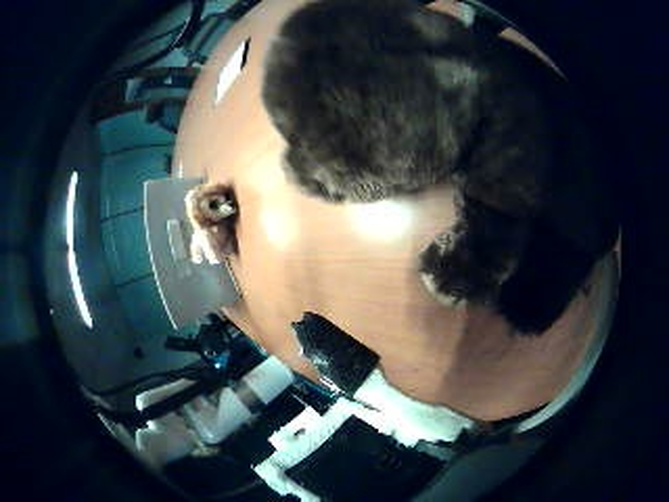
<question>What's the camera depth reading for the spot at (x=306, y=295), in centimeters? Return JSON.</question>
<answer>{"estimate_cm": 18.3}</answer>
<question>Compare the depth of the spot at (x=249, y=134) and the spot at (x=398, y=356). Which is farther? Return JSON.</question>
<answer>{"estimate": "spot at (x=249, y=134)"}</answer>
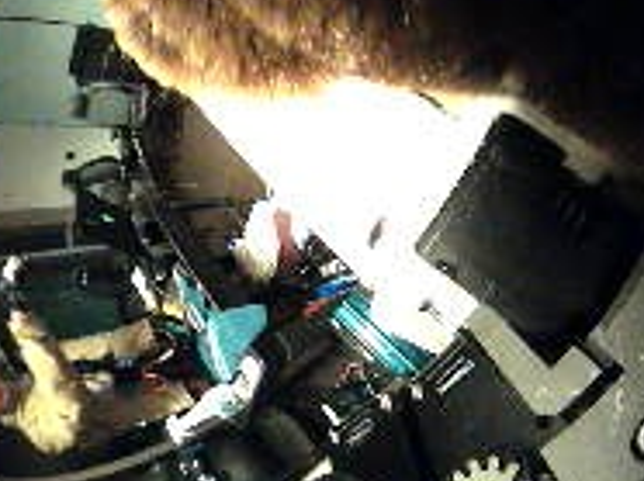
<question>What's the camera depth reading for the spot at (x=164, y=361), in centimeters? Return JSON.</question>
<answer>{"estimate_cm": 78.8}</answer>
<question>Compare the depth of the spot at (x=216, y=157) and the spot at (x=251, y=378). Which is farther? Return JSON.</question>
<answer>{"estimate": "spot at (x=216, y=157)"}</answer>
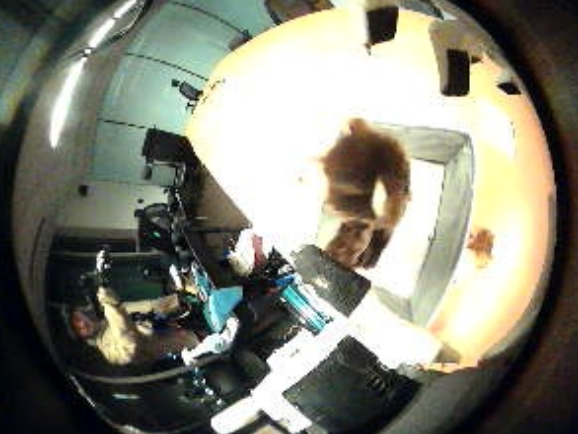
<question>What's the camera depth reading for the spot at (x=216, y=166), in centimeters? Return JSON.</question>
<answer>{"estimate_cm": 84.0}</answer>
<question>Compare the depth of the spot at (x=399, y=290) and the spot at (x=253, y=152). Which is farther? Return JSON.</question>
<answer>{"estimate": "spot at (x=253, y=152)"}</answer>
